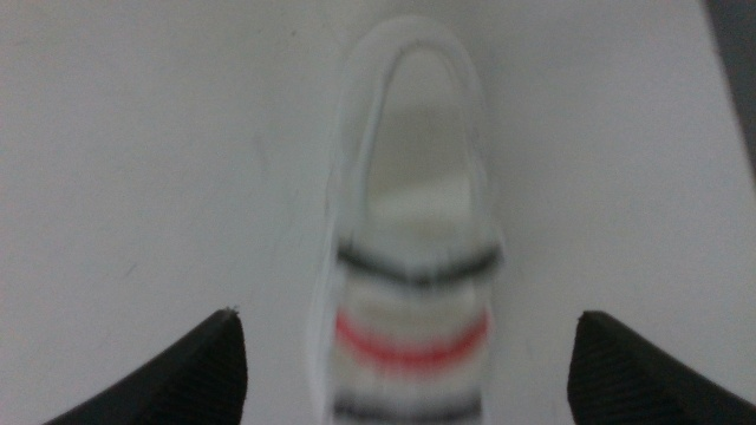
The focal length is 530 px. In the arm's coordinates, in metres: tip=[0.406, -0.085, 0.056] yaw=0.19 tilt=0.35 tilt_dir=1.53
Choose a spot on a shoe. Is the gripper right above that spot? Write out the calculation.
Shoe: at (411, 272)
Spot straight below the gripper: (387, 324)
Gap right in the image ≈ 0.008 m
Gap up in the image ≈ 0.015 m
Image right, in the arm's axes = (cos(yaw), sin(yaw)) = (cos(0.19), sin(0.19)) = (0.982, 0.189)
Image up, in the arm's axes = (-sin(yaw), cos(yaw)) = (-0.189, 0.982)
Move = gap right × image right + gap up × image up = 0.008 × (0.982, 0.189) + 0.015 × (-0.189, 0.982) = (0.005, 0.016) m
New position = tip + move = (0.406, -0.085) + (0.005, 0.016) = (0.411, -0.069) m
Length of the move = √(0.005² + 0.016²) = 0.017 m
Lined up (within 0.02 m)? 0.017 < 0.02, so yes
